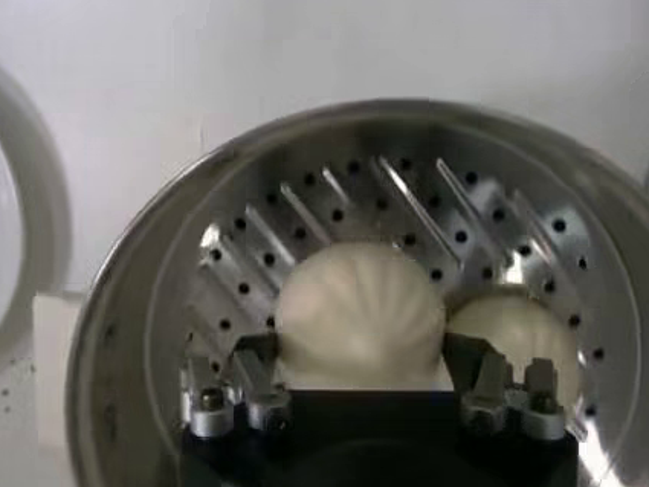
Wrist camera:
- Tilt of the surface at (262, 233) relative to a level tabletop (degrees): 1 deg
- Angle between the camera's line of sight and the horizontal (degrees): 76 deg
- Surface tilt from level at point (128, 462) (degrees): 89 deg
